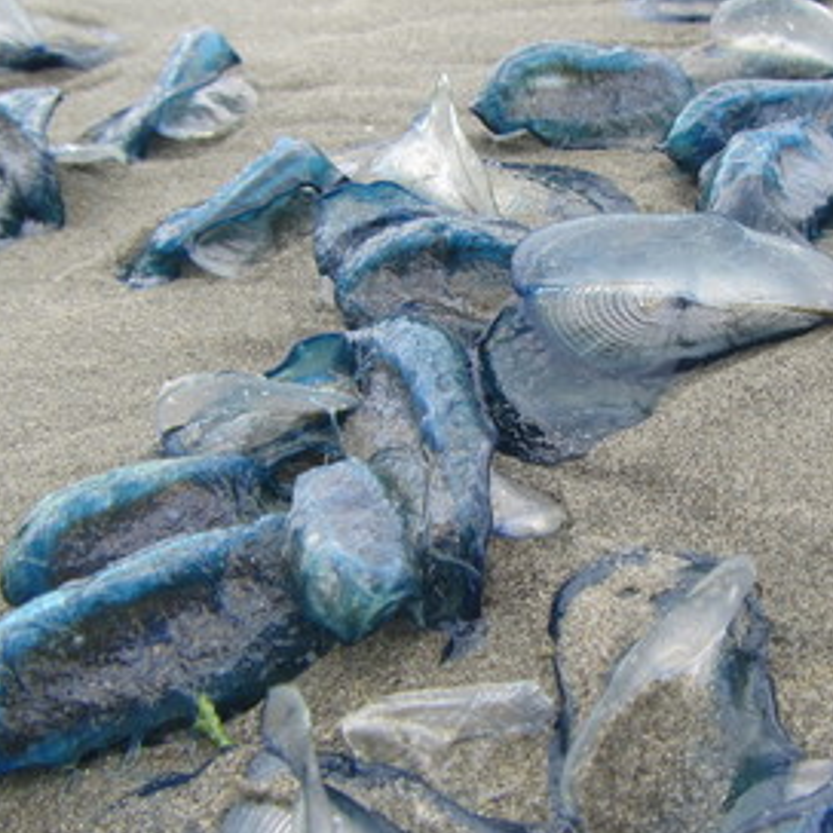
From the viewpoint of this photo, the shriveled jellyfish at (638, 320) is 0.275 m away.
